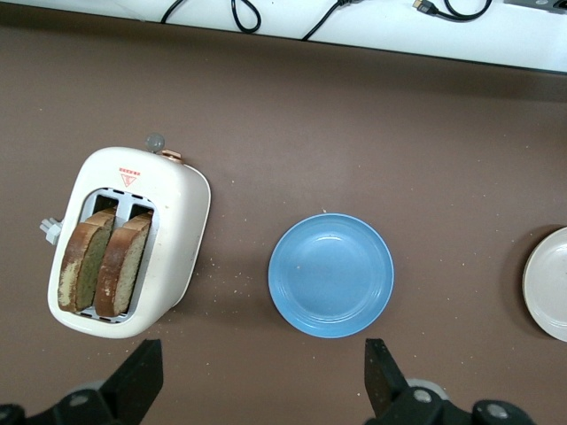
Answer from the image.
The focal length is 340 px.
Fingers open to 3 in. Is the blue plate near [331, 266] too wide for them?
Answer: yes
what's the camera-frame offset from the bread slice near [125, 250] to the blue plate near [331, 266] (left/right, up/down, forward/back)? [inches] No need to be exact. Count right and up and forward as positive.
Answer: 9, -2, 8
